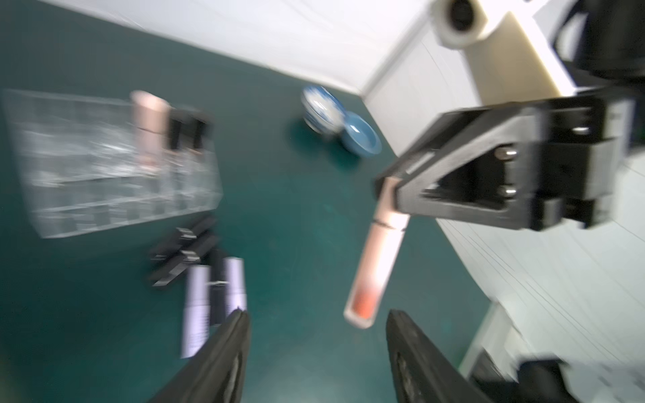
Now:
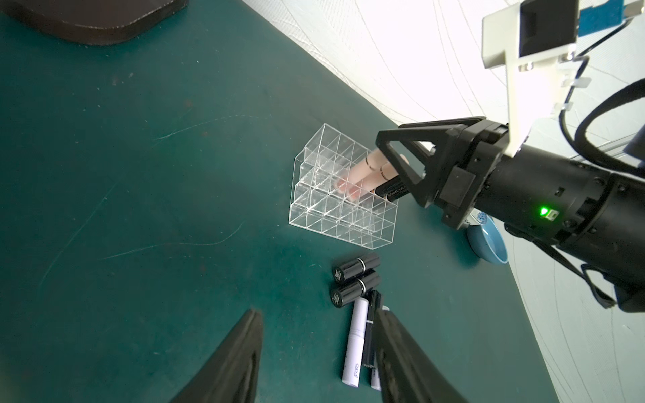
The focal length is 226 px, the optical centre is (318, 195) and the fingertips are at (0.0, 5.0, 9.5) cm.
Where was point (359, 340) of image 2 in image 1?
[198, 309]
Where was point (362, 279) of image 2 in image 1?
[190, 247]
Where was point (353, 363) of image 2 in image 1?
[190, 336]
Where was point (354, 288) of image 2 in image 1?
[177, 263]
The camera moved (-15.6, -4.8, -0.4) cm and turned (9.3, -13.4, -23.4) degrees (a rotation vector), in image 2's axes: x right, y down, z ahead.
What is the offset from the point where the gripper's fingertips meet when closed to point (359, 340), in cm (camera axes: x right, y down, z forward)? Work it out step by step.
Same point in image 1: (198, 309)
Lens distortion: small
With the camera's turn undone = (198, 309) rotated by (-9.3, 13.4, 23.4) degrees = (212, 295)
Disparity in x = 212 - 359 = -147 px
Pixels from centre = 212 - 318 = -106 px
Depth = (focal length * move right - pixels from centre * move ahead) / disparity = (226 * (-15.6) - (-106) * (-0.4)) / (-147) = (-3525.6 - 42.4) / (-147) = -3568 / (-147) = 24.3 cm
Right of the camera ≈ 4.4 cm
Down from the camera ≈ 14.6 cm
Offset = (right, down, depth) - fingertips = (4.4, 14.6, 24.3) - (0.0, 5.0, 9.5) = (4.4, 9.6, 14.8) cm
Would the fingertips close on that exact spot? no
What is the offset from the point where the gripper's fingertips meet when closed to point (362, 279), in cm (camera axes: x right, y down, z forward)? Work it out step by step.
Same point in image 1: (190, 247)
Lens distortion: small
With the camera's turn undone = (190, 247) rotated by (-9.3, 13.4, 23.4) degrees = (233, 237)
Disparity in x = 233 - 362 = -129 px
Pixels from centre = 233 - 318 = -85 px
Depth = (focal length * move right - pixels from centre * move ahead) / disparity = (226 * (-15.6) - (-85) * (-0.4)) / (-129) = (-3525.6 - 34) / (-129) = -3559.6 / (-129) = 27.6 cm
Right of the camera ≈ 5.4 cm
Down from the camera ≈ 9.6 cm
Offset = (right, down, depth) - fingertips = (5.4, 9.6, 27.6) - (0.0, 5.0, 9.5) = (5.4, 4.6, 18.1) cm
Would the fingertips close on that exact spot? no
